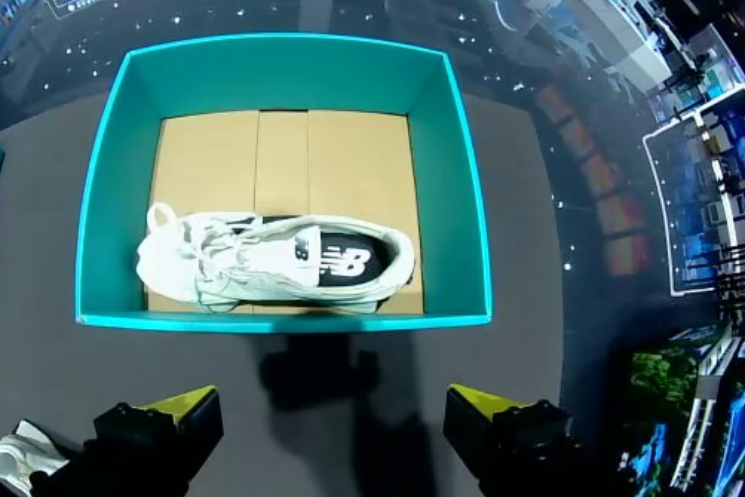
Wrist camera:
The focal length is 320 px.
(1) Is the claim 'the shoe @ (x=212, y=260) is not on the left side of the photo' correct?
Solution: no
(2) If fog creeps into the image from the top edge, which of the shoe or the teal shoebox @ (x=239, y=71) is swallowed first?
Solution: the teal shoebox
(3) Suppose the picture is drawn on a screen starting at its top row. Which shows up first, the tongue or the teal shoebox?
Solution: the teal shoebox
